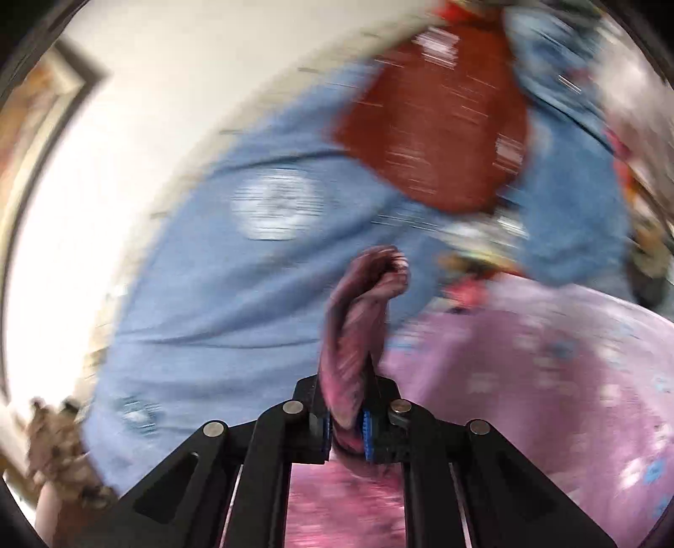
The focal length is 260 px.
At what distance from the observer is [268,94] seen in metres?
0.538

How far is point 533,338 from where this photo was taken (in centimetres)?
24.8

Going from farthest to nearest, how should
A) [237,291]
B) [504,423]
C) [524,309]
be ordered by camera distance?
[237,291], [524,309], [504,423]

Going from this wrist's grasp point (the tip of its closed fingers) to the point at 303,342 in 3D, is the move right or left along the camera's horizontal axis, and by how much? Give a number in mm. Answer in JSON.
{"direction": "left", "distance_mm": 60}

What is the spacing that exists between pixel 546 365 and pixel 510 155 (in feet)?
0.866

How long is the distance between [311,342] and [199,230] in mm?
264

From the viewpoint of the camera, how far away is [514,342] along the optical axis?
0.268m

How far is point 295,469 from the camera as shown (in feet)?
1.137

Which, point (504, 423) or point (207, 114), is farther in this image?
point (207, 114)

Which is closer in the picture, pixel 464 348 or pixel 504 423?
pixel 504 423

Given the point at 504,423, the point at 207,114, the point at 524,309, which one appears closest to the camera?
the point at 504,423

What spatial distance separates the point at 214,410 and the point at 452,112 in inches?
23.79

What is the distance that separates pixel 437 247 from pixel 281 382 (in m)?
0.332

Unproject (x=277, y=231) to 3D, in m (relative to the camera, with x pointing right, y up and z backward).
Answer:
(-0.096, 0.085, -0.376)

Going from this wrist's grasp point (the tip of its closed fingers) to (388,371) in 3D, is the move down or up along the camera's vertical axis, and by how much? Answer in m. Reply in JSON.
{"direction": "down", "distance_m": 0.085}

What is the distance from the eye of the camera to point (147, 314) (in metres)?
0.379

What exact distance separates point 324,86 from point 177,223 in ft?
1.194

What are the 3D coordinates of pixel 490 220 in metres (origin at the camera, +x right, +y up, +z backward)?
(0.201, 0.091, -0.299)

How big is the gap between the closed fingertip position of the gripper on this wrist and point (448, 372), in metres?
0.250

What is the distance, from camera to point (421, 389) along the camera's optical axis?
0.327 metres

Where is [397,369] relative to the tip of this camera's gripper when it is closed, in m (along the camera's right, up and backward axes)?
(0.080, -0.080, -0.227)

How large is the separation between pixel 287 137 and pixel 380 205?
0.193 metres

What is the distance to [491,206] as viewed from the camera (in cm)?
30.0

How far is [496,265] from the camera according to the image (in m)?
0.333

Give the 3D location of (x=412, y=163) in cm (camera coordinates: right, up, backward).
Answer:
(10.4, 18.5, -34.2)

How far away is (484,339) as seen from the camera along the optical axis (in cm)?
30.9

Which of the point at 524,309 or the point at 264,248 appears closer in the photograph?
the point at 524,309
